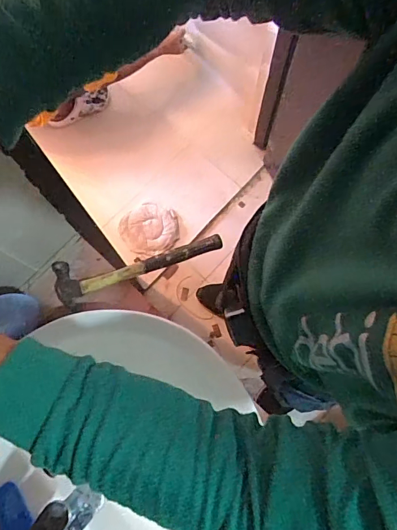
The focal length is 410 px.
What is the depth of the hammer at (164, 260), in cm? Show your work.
Edge pixels: (55, 275), (222, 246)
True size across the line of sight: about 29.5 cm
Size in pixels = sqrt((222 - 55)^2 + (275 - 246)^2) = 169 px
Depth = focal length * true size / size in pixels = 410 * 29.5 / 169 = 71.6 cm
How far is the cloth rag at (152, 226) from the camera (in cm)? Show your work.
Edge pixels: (118, 229), (179, 229)
True size across the line of sight: about 21.9 cm
Size in pixels = 179 - 118 = 61 px
Depth = focal length * true size / size in pixels = 410 * 21.9 / 61 = 147.2 cm
